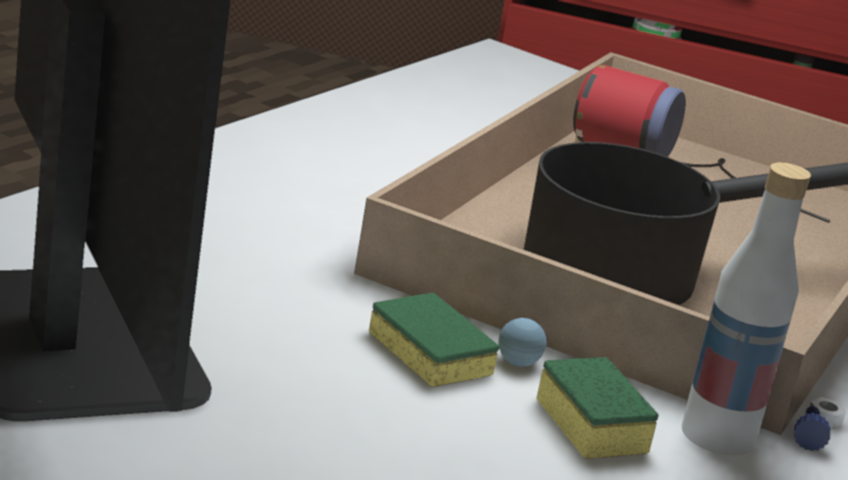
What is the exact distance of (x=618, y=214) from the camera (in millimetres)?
1484

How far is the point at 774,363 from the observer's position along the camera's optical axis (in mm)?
1300

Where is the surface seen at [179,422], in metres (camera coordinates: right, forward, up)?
(-0.179, 1.237, -0.134)

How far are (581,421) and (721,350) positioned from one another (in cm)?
12.1

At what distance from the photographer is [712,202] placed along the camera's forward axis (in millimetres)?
1569

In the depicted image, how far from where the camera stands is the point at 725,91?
192.4cm

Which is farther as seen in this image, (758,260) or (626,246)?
(626,246)

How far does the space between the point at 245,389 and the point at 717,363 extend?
0.363 m

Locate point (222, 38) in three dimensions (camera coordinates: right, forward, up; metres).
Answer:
(-0.115, 0.962, 0.115)

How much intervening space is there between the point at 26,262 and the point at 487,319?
395 mm

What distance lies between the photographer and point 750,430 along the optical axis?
132.0 cm

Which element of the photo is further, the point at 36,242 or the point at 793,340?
the point at 793,340

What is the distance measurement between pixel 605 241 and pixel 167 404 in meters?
0.548

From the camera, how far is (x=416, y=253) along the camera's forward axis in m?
1.472

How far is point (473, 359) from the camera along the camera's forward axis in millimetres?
1355

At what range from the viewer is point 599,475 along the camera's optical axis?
4.151 ft

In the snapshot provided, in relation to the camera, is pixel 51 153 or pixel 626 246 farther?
pixel 626 246
